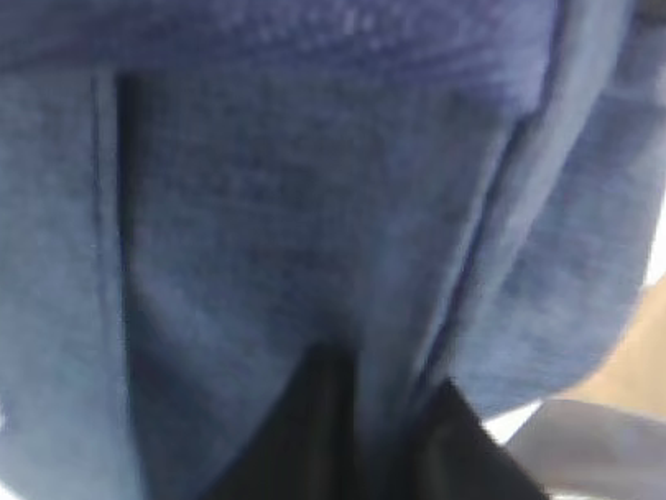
depth from camera for pixel <410, 489>
Reply in plain English.
8.7 cm from the camera.
How far is pixel <369, 377> away from pixel <410, 489>? Reply in plain English.
It's about 2.1 cm.
what's the real distance pixel <443, 369> to pixel <328, 384>
Reply in plain English.
It's about 1.5 cm.
Could you work out the distance between pixel <438, 357> and pixel <231, 489>? Reply in plain English.
Looks like 3.1 cm.
